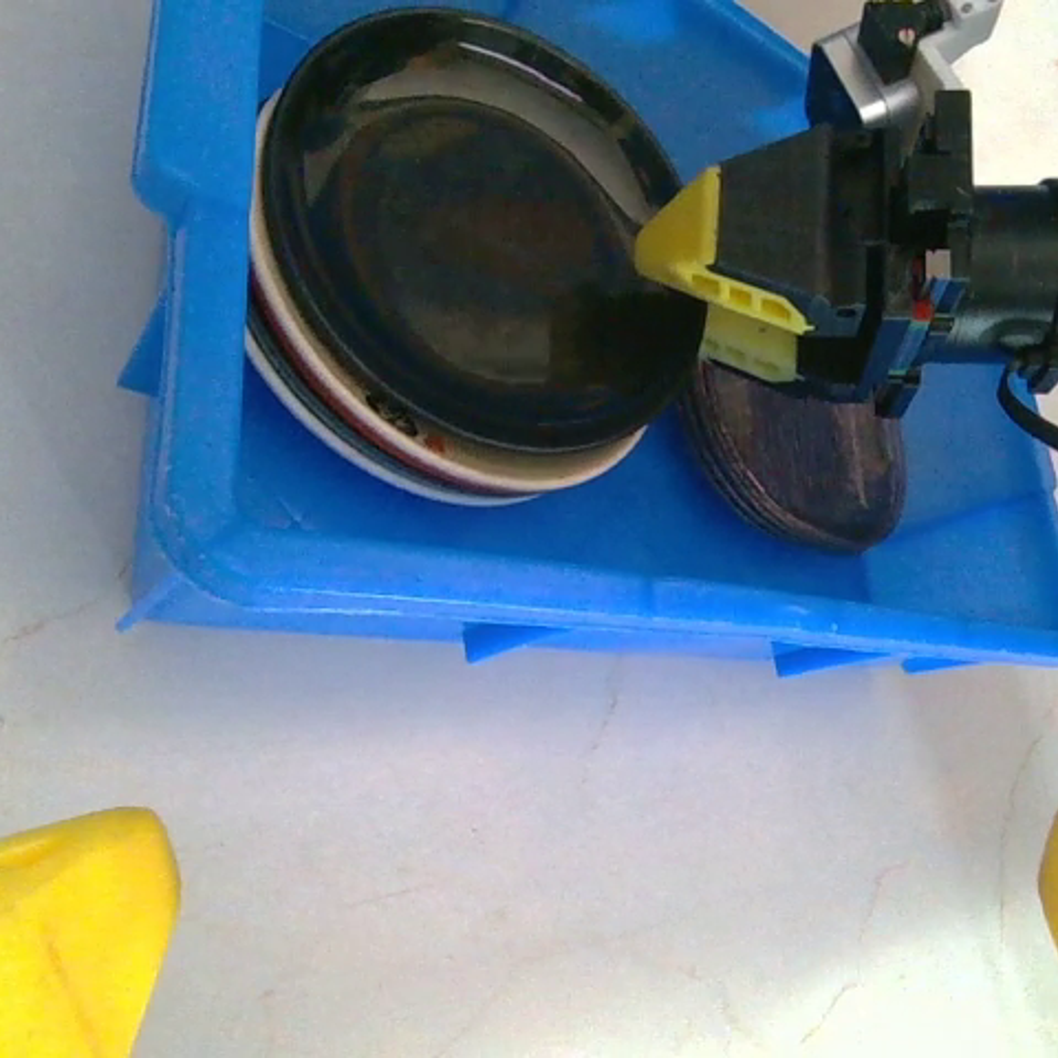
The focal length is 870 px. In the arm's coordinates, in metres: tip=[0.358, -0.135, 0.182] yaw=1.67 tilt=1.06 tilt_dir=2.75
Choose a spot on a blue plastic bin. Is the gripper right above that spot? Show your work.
Blue plastic bin: at (265, 534)
Where the gripper would land: (173, 891)
Offset right in the picture ≈ -0.021 m (measured parallel to the ground, though from here the point appears right of the landing spot)
Offset up in the picture ≈ 0.054 m
Picture right, in the arm's axes = (cos(yaw), sin(yaw)) = (cos(1.67), sin(1.67)) = (-0.099, 0.995)
Picture up, in the arm's axes = (-sin(yaw), cos(yaw)) = (-0.995, -0.099)
Move = offset right × picture right + offset up × picture up = -0.021 × (-0.099, 0.995) + 0.054 × (-0.995, -0.099) = (-0.052, -0.026) m
New position = tip + move = (0.358, -0.135) + (-0.052, -0.026) = (0.306, -0.161) m
Distance to move = √((-0.052)² + (-0.026)²) = 0.058 m
Lined up (within 0.02 m)? 0.058 ≥ 0.02, so no
